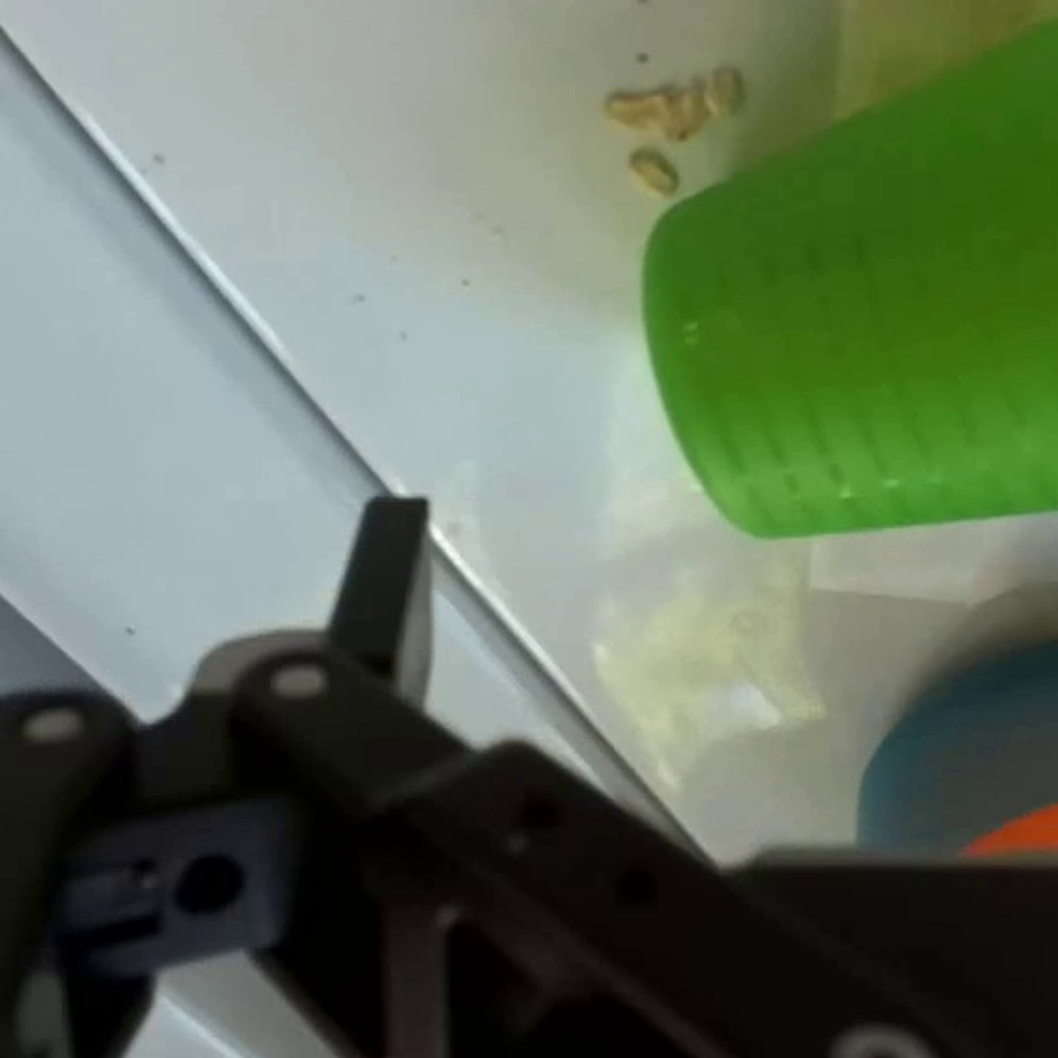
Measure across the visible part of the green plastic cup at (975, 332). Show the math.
Actual size ≈ 6.2 cm
Opposite edges: (903, 96), (1030, 512)
Size in pixels = √((1030 − 903)² + (512 − 96)²) = 435 px
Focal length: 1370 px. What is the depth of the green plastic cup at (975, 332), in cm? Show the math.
Depth = focal length × actual size ÷ size in pixels = 1370 × 6.2 ÷ 435 = 19.5 cm
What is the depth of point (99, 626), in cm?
30.5
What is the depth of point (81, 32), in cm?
22.9
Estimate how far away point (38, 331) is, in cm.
26.2
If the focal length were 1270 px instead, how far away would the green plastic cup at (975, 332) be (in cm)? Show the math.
Depth = focal length × actual size ÷ size in pixels = 1270 × 6.2 ÷ 435 = 18.1 cm
